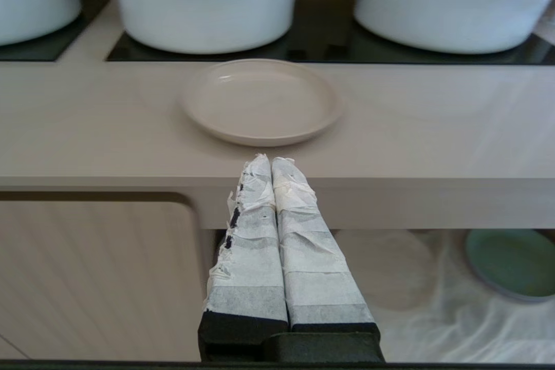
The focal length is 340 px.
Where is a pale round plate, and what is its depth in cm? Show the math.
Location: (261, 102)
Opposite edges: (181, 102), (341, 102)
Size in pixels = 341 − 181 = 160 px
True size ≈ 19.6 cm
Depth = focal length × true size / size in pixels = 340 × 19.6 / 160 = 41.7 cm
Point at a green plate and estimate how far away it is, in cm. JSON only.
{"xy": [519, 262], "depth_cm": 73.1}
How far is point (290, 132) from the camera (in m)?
0.398
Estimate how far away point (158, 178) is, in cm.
34.5
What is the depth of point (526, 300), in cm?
67.6
